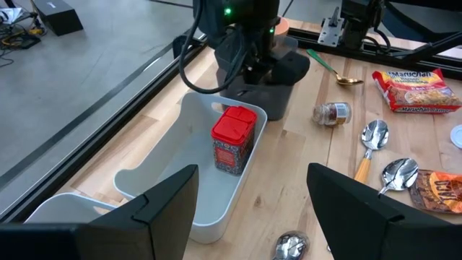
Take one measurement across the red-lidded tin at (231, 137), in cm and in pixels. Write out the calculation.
True size ≈ 9.9 cm
Endpoints: (221, 169), (242, 107)
Apparent size = sqrt((242 - 221)^2 + (169 - 107)^2) = 65 px
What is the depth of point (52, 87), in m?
2.006
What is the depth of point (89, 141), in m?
0.389
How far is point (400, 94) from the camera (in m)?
0.464
